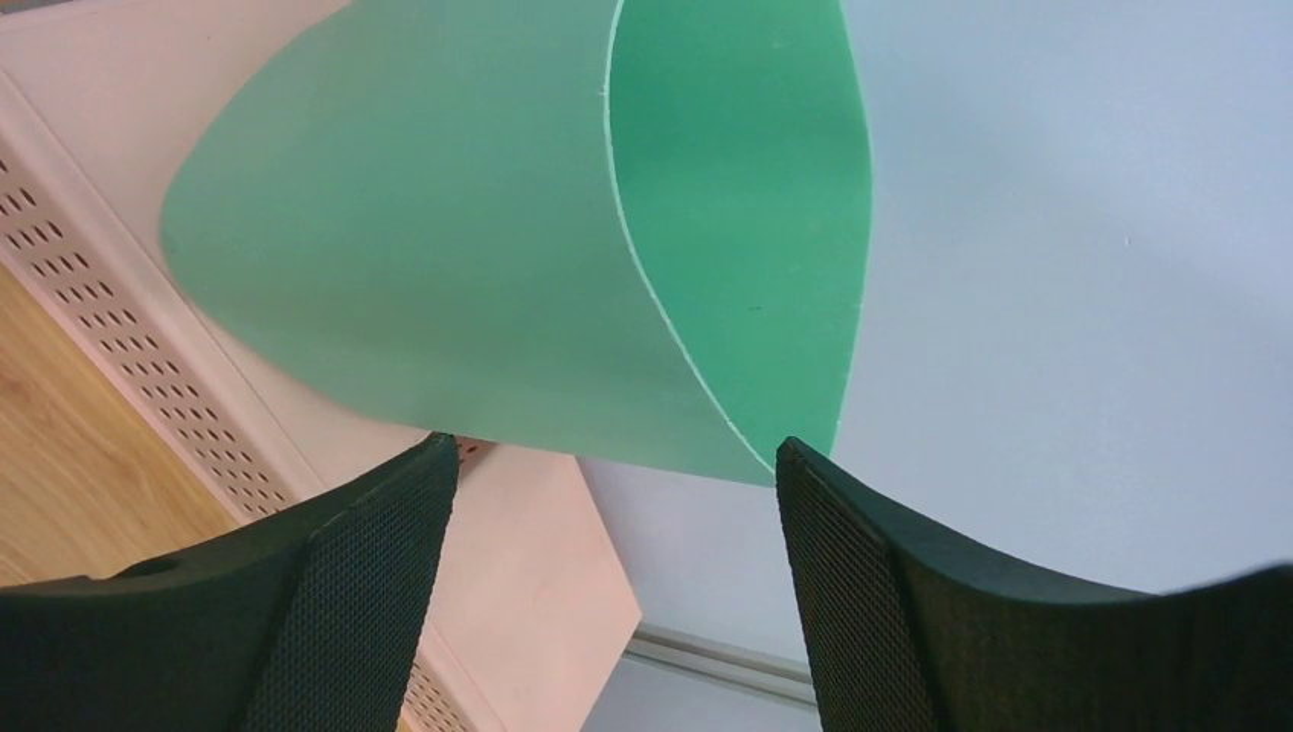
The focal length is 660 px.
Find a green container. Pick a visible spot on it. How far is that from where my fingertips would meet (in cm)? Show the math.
Where the fingertips would meet: pixel (614, 448), depth: about 14.9 cm
Green container: pixel (519, 212), depth: about 17.6 cm
Ahead = object depth - fingertip depth = 17.6 - 14.9 = 2.7 cm
Right of the fingertips: about -2.7 cm
Down from the fingertips: about -6.0 cm
Straight-line distance = sqrt(ahead^2 + right^2 + down^2) = sqrt(2.7^2 + (-2.7)^2 + (-6.0)^2) = 7.1 cm
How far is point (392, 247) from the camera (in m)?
0.210
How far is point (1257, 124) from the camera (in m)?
0.270
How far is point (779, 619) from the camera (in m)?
0.598
